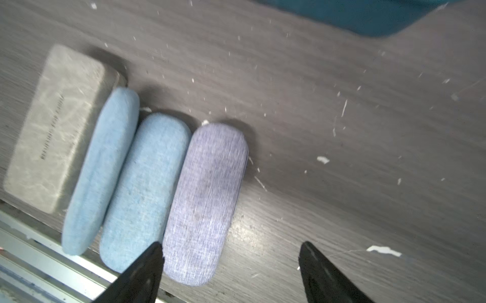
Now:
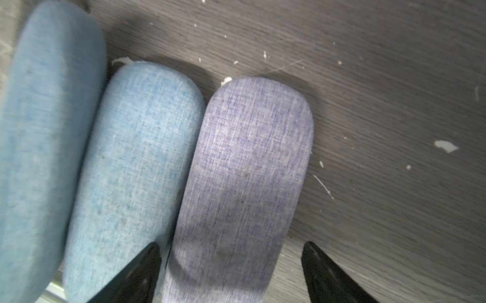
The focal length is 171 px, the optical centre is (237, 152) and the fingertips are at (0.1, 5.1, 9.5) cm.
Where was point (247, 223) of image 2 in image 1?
[212, 199]
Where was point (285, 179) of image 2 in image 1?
[231, 174]
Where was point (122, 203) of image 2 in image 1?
[143, 187]
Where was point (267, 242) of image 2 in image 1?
[222, 210]
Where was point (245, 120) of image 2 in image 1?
[210, 144]
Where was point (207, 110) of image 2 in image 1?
[192, 138]
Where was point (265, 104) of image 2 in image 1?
[220, 136]
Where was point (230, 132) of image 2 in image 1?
[203, 150]
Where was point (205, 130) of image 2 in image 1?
[190, 149]
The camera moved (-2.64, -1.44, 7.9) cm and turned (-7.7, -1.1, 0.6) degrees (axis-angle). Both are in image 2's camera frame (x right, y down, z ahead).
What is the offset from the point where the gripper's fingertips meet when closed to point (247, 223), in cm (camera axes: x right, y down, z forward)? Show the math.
Match in image 1: (212, 199)
Lens distortion: small
Corrected for the turn = (212, 199) rotated by (7.7, 1.1, -0.6) degrees = (216, 175)
Disparity in y = 175 - 223 = -48 px
Pixels from centre = 175 - 152 = 23 px
Depth = (focal length * move down - pixels from centre * move ahead) / disparity = (171 * (-1.44) - 23 * 7.9) / (-48) = (-246.24 - 181.7) / (-48) = -427.94 / (-48) = 8.9 cm
Right of the camera ~ 0.6 cm
Down from the camera ~ 3.5 cm
Offset = (right, down, depth) - fingertips = (0.6, 3.5, 8.9) - (0.1, 5.1, 9.5) = (0.5, -1.6, -0.6) cm
Between the fingers? maybe
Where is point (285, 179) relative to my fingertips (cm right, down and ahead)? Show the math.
Match in image 1: (231, 174)
Lens distortion: small
Corrected for the turn = (231, 174) rotated by (7.7, 1.1, -0.6) degrees = (234, 151)
Disparity in x = 234 - 285 = -51 px
Pixels from centre = 234 - 237 = -3 px
Depth = (focal length * move right - pixels from centre * move ahead) / disparity = (171 * (-2.64) - (-3) * 7.9) / (-51) = (-451.44 - (-23.7)) / (-51) = -427.74 / (-51) = 8.4 cm
Right of the camera = (x - centre x) * depth / focal length = (285 - 237) * 8.4 / 171 = 2.4 cm
Down from the camera = (y - centre y) * depth / focal length = (179 - 152) * 8.4 / 171 = 1.3 cm
Offset = (right, down, depth) - fingertips = (2.4, 1.3, 8.4) - (0.1, 5.1, 9.5) = (2.3, -3.8, -1.1) cm
Between the fingers? no
